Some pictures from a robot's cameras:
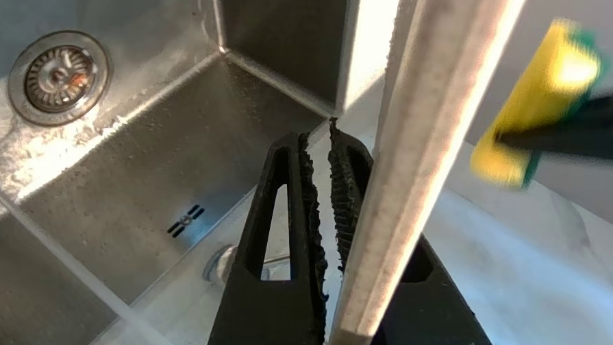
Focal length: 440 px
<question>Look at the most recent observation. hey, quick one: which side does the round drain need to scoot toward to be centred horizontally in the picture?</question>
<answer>right</answer>
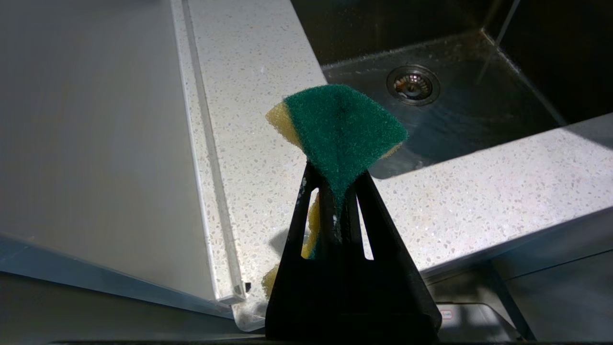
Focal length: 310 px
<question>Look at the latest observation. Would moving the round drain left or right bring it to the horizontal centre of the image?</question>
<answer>left</answer>
